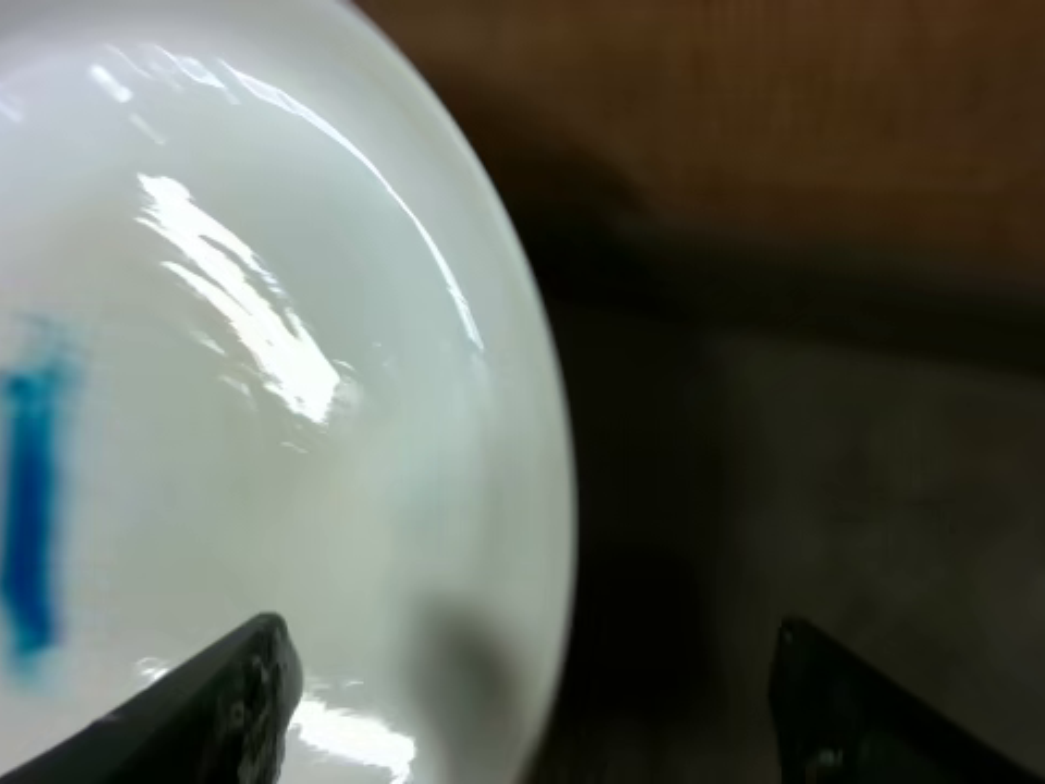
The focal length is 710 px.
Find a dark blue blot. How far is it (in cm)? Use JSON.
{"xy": [31, 384], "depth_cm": 14.6}
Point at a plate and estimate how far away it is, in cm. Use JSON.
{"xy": [205, 417], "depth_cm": 13.9}
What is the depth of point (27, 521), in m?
0.14
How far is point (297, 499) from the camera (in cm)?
13.4
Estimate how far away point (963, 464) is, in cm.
11.9
